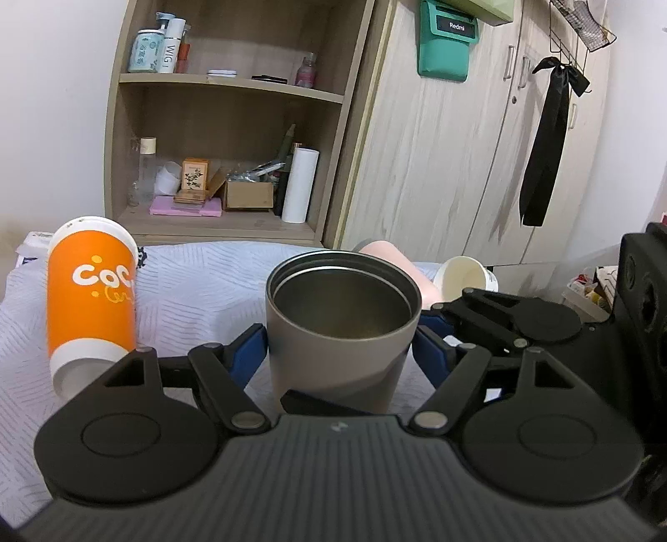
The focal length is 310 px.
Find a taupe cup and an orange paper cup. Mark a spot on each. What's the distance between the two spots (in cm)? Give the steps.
Taupe cup: at (341, 313), depth ~ 17.7 cm
Orange paper cup: at (94, 254), depth ~ 17.3 cm
Difference across the image ~ 18.0 cm
Depth difference = 17.7 - 17.3 = 0.4 cm
Distance = sqrt(difference across the image**2 + depth difference**2) = sqrt(18.0**2 + 0.4**2) = 18.0 cm
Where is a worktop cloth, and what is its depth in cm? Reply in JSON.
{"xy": [198, 292], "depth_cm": 27.4}
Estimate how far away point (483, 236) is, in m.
0.84
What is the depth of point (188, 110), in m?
0.70
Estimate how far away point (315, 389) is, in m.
0.12
